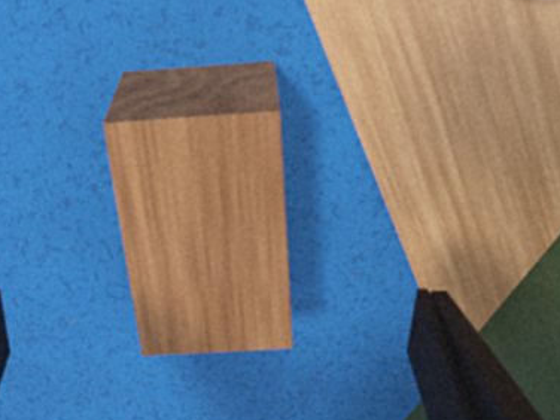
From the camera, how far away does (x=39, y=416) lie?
238 mm

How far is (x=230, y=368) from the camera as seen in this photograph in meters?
0.232

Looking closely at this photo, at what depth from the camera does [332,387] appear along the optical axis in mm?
237

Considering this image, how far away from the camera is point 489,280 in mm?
218

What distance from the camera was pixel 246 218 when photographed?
169 mm

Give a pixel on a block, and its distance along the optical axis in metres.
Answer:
(203, 207), 0.167 metres

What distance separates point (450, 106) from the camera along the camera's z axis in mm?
191

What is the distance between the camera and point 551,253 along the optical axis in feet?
0.693

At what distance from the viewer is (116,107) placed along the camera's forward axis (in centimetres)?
16.3
